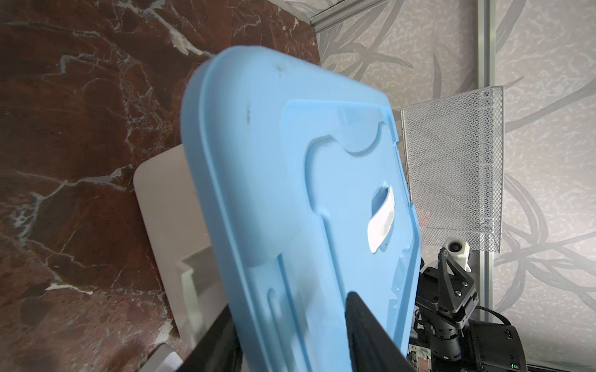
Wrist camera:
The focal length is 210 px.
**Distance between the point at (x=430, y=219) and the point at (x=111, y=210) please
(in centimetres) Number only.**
71.0

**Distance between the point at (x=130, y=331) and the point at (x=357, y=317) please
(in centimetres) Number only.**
21.8

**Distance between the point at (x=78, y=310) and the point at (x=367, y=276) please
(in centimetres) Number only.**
22.0

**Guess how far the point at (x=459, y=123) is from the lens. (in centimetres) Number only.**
51.7

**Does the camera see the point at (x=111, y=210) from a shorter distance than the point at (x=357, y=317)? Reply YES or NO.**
NO

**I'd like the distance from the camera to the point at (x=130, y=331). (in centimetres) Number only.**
18.7

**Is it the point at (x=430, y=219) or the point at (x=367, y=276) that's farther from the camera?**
point at (x=430, y=219)

